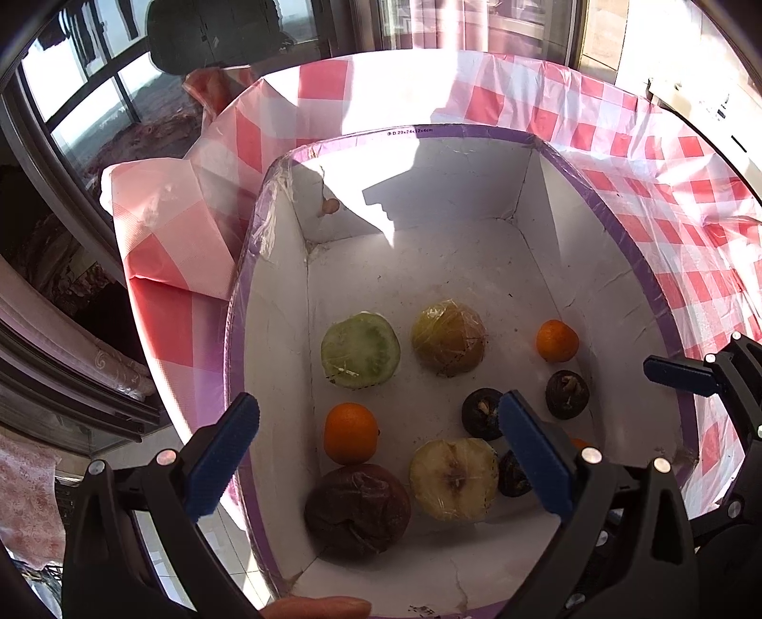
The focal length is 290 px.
distance between the dark wrapped fruit at x=357, y=512 and the green half fruit at x=360, y=350:
114 mm
the green half fruit at x=360, y=350 width estimate:
61 mm
farthest of the green half fruit at x=360, y=350 and the dark wrapped fruit at x=357, y=512:
the green half fruit
